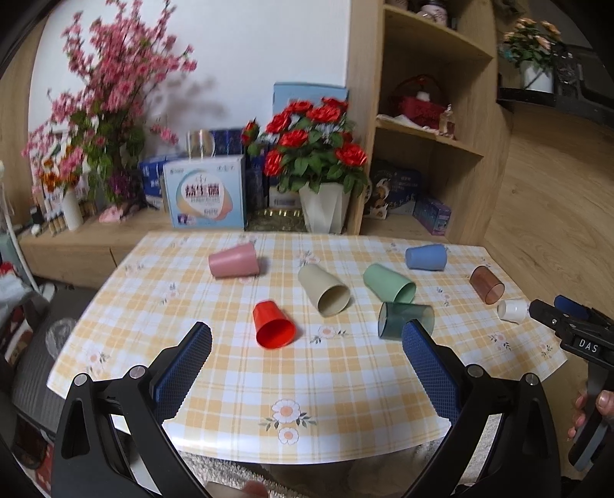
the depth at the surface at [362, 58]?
About 52.0cm.
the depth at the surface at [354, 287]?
About 51.2cm.
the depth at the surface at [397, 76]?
About 68.6cm.
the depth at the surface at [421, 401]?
About 28.1cm.
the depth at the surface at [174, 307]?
About 41.6cm.
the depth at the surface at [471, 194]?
About 65.5cm.
